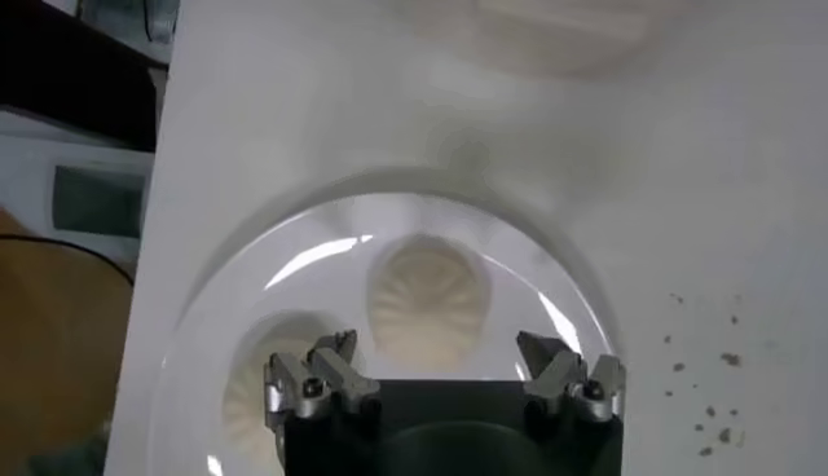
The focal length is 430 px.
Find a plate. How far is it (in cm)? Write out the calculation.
Location: (286, 295)
Edge pixels: (157, 389), (546, 252)
Span in pixels = sqrt((546 - 157)^2 + (389 - 252)^2) = 412 px
Actual span ≈ 27.1 cm
Distance = focal length * actual span / span in pixels = 430 * 27.1 / 412 = 28.3 cm
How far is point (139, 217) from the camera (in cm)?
82.1
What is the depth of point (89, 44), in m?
0.667
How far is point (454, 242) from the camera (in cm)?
29.8
